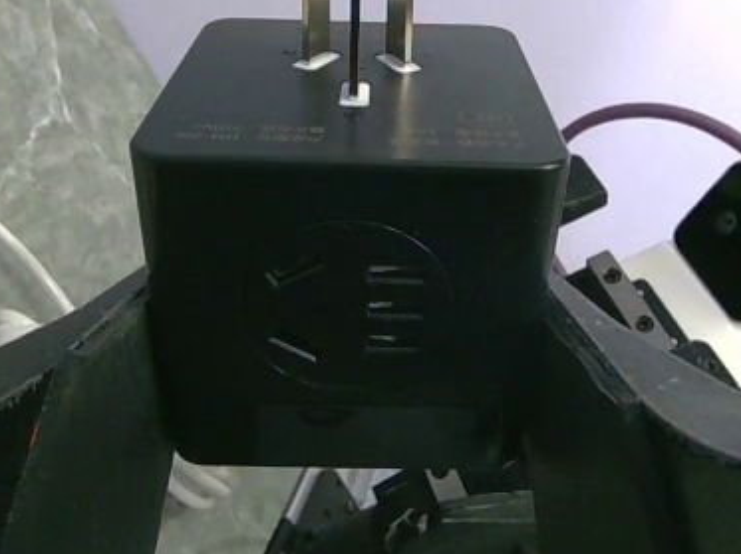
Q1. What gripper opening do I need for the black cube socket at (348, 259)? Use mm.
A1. approximately 56 mm

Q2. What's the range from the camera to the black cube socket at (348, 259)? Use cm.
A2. approximately 10.7 cm

